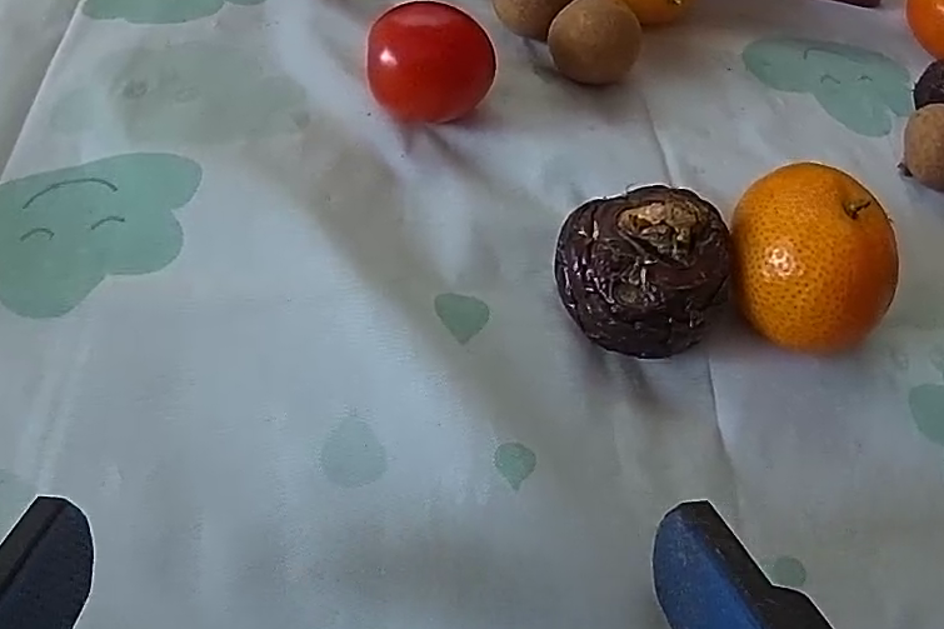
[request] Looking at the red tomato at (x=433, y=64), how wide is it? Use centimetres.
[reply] I'd say 3 centimetres.
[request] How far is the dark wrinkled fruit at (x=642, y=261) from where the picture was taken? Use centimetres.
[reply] Around 14 centimetres.
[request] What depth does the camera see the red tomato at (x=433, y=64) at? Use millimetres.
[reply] 171 millimetres.
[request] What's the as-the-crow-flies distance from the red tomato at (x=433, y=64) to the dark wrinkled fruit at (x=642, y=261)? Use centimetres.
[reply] approx 7 centimetres
